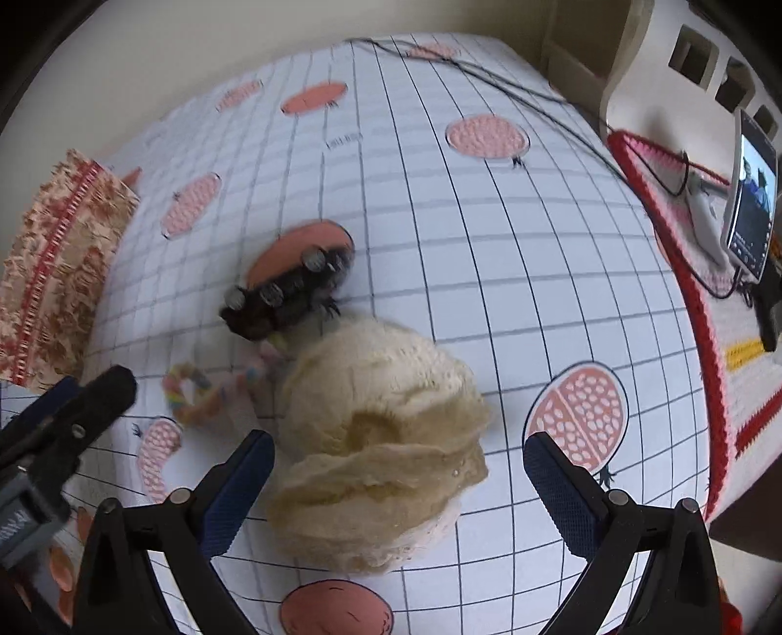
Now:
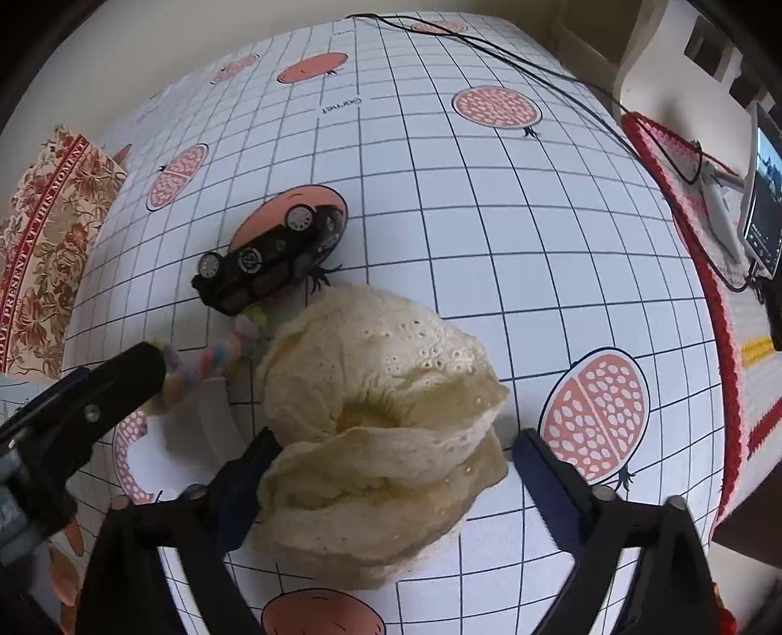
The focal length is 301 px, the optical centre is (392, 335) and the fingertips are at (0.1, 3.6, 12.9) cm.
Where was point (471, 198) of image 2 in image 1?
[463, 230]
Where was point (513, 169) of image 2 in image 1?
[501, 200]
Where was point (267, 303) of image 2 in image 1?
[287, 330]
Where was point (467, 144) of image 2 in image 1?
[459, 177]
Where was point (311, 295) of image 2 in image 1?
[325, 322]
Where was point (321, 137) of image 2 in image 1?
[327, 171]
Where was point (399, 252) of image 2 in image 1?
[399, 282]
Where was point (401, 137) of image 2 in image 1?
[399, 171]
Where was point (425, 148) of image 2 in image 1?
[421, 182]
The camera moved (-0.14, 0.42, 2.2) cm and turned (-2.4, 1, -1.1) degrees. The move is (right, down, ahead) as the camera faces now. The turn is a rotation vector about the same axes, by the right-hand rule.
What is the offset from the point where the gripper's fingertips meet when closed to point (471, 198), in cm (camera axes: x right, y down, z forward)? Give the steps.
Match in image 1: (463, 230)
Lens distortion: too large to triangulate
Depth by eye ≈ 14.5 cm
Right of the camera ≈ 4.3 cm
Down from the camera ≈ -7.4 cm
Offset = (right, down, depth) − fingertips = (4.3, -7.4, 14.5) − (0.1, 3.6, 12.9) = (4.2, -11.0, 1.6) cm
Would closing now pinch that exact spot? no
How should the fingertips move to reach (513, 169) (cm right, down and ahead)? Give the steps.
Match in image 1: (501, 200)
Lens distortion: too large to triangulate
Depth by eye ≈ 14.7 cm
Right of the camera ≈ 7.1 cm
Down from the camera ≈ -9.8 cm
Offset = (right, down, depth) − fingertips = (7.1, -9.8, 14.7) − (0.1, 3.6, 12.9) = (7.0, -13.4, 1.8) cm
Would closing now pinch that exact spot? no
